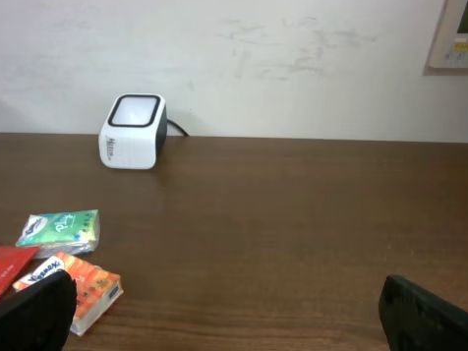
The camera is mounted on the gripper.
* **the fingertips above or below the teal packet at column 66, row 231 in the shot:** below
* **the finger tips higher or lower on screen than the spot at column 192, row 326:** higher
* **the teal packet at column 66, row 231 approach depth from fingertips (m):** 0.204
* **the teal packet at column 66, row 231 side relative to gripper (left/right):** left
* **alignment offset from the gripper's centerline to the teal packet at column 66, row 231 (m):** 0.169 to the left; 0.123 down
